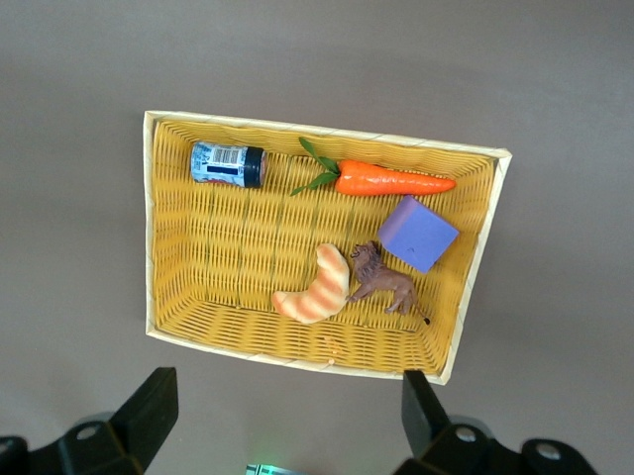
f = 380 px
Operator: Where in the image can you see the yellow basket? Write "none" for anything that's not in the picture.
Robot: (154, 237)
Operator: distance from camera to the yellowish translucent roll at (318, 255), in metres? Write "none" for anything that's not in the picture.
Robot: none
